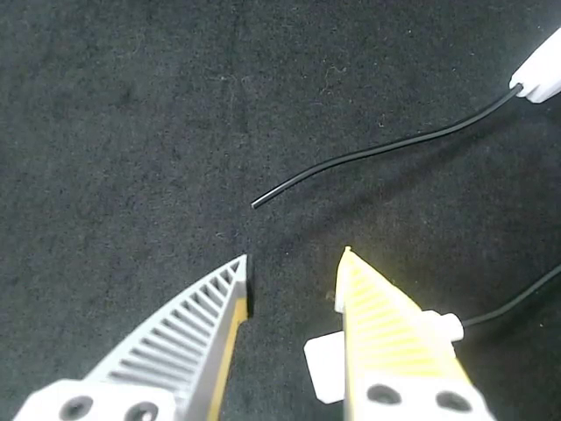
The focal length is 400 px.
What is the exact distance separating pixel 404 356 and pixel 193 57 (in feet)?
0.590

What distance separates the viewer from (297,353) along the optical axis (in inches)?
6.27

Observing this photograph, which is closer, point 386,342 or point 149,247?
point 386,342

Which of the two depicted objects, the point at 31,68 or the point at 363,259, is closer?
the point at 363,259

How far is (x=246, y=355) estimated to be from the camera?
0.527 ft

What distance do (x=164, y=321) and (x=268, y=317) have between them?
0.074 m

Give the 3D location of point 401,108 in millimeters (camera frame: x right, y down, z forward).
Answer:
(61, -46, 189)

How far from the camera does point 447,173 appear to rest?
0.582 ft

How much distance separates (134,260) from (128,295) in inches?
0.60

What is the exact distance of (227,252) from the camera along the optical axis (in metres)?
0.175

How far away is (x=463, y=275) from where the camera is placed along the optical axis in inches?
6.42

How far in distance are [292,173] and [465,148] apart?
78 millimetres

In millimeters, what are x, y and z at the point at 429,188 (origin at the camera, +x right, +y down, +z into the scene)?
(70, -8, 176)

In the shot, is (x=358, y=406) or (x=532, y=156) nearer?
(x=358, y=406)

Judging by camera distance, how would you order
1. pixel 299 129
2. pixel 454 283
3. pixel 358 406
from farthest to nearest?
pixel 299 129 > pixel 454 283 > pixel 358 406

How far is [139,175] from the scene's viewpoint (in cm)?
19.1

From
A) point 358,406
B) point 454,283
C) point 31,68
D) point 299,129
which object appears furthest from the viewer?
point 31,68

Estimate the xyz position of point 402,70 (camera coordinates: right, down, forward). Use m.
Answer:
(0.064, -0.066, 0.196)

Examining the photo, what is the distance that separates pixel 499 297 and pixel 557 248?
3.3 centimetres

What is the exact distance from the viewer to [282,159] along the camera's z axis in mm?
187

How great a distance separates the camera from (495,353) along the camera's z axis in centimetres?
15.3

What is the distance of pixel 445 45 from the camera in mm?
198

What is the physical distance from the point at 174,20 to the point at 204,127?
0.228 feet
